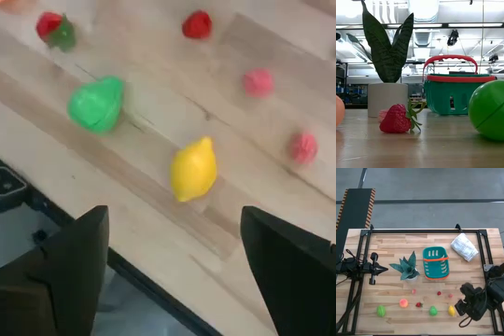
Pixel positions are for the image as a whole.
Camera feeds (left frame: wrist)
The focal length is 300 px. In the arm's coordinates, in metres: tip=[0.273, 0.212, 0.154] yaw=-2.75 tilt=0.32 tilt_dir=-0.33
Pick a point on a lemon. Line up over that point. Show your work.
Lemon: at (194, 168)
Where the gripper would land: (214, 159)
Error right in the picture ≈ -0.017 m
Error up in the picture ≈ -0.007 m
Picture right, in the arm's axes = (cos(yaw), sin(yaw)) = (cos(-2.75), sin(-2.75)) = (-0.924, -0.382)
Picture up, in the arm's axes = (-sin(yaw), cos(yaw)) = (0.382, -0.924)
Move = error right * picture right + error up * picture up = -0.017 * (-0.924, -0.382) + (-0.007) * (0.382, -0.924) = (0.013, 0.013) m
Target = tip + move = (0.273, 0.212) + (0.013, 0.013) = (0.286, 0.225) m
Distance to move = sqrt(0.013^2 + 0.013^2) = 0.018 m
Lined up before moving (within 0.02 m)? 0.018 < 0.02, so yes
